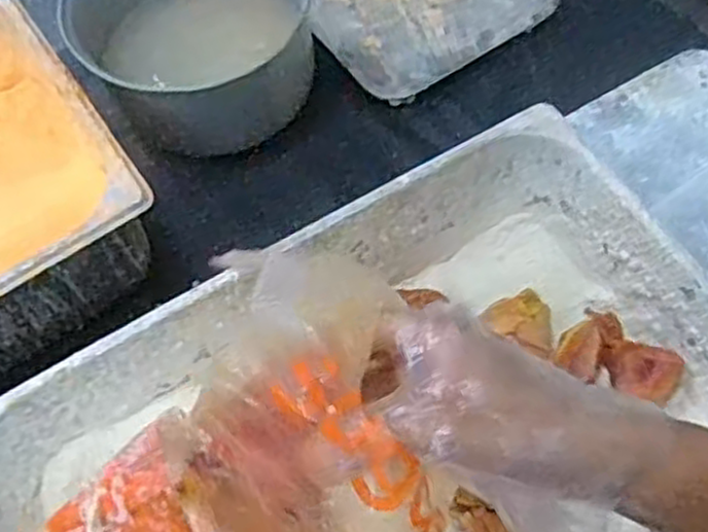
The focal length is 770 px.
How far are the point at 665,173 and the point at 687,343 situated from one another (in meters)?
0.201

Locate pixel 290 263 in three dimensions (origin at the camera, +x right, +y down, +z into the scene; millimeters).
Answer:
(-31, -1, 393)

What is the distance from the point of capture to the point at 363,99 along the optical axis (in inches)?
31.29

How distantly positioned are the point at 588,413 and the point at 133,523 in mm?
197

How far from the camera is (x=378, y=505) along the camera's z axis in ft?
1.105

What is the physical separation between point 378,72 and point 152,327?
0.378 meters

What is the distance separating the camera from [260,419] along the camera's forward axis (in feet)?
1.118

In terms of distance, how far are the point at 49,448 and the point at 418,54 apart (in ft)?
1.689

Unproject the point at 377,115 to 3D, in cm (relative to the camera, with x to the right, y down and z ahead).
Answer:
(2.7, -15.5, 79.3)

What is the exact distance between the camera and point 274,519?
0.334m

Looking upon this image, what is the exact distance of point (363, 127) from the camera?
0.797 m

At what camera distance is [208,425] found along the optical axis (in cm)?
33.8

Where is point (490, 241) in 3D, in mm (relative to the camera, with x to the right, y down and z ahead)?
(125, -22, 688)

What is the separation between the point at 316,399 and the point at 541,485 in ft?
0.359

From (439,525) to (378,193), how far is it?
30.0cm

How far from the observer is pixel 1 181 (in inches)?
31.97

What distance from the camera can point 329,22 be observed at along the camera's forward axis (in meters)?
0.831

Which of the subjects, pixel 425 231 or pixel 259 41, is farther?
pixel 259 41

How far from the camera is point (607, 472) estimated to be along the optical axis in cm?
33.9
